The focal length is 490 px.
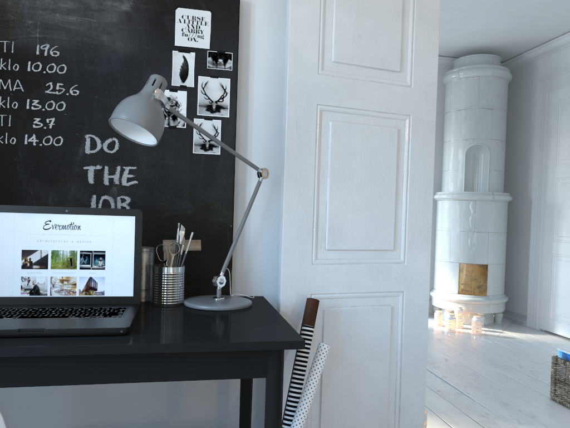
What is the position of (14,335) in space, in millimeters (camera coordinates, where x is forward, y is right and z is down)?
(1166, -638, 265)

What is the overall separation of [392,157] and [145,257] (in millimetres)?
1032

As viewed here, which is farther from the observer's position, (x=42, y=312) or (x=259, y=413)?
(x=259, y=413)

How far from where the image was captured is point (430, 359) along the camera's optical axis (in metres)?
3.75

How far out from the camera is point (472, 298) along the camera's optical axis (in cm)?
488

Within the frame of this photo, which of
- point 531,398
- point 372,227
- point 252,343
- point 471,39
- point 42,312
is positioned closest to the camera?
point 252,343

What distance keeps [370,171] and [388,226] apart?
0.24m

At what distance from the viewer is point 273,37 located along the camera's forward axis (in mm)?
1978

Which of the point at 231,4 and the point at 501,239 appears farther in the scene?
the point at 501,239

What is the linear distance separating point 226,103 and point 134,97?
1.82 feet

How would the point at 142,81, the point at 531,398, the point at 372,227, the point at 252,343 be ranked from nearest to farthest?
1. the point at 252,343
2. the point at 142,81
3. the point at 372,227
4. the point at 531,398

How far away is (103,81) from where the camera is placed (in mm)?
1798

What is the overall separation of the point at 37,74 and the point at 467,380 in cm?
304

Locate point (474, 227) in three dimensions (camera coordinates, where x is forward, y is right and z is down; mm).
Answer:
(4890, 1878, 40)

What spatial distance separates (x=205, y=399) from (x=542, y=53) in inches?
188

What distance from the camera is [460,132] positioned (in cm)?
501

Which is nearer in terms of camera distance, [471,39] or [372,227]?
[372,227]

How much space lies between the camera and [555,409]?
282 centimetres

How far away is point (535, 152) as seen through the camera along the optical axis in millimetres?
4961

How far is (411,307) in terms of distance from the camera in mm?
2038

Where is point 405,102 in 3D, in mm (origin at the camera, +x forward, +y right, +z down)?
(1998, 488, -486)

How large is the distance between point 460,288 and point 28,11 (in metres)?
4.40

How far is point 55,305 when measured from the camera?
1.46 metres
